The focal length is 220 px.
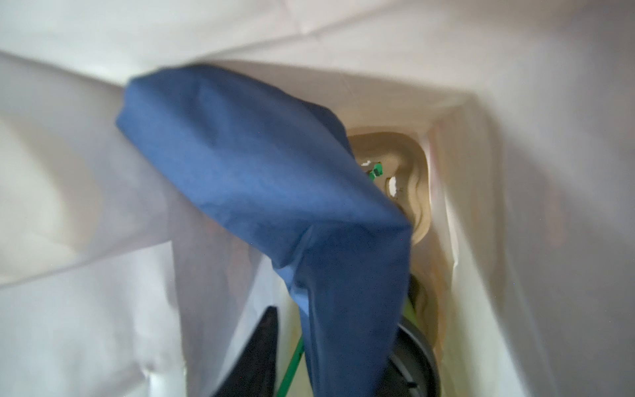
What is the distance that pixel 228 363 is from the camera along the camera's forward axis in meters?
0.144

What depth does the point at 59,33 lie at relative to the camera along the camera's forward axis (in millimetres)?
51

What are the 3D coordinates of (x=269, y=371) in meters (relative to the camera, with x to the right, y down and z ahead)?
(-0.015, 0.063, 0.082)

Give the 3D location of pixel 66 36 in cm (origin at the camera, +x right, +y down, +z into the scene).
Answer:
(-5.7, -3.3, 5.2)

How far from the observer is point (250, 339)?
0.073 m

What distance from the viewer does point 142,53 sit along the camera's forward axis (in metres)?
0.056

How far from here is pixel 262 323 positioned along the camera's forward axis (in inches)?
3.14

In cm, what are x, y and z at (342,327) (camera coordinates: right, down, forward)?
(0.9, 3.6, 6.1)

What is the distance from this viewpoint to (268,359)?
8.1cm

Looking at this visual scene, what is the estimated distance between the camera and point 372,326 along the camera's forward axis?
62 mm

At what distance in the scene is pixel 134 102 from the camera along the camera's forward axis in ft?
0.174

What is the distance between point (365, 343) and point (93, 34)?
10.7 centimetres

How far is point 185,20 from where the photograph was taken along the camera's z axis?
0.154 ft
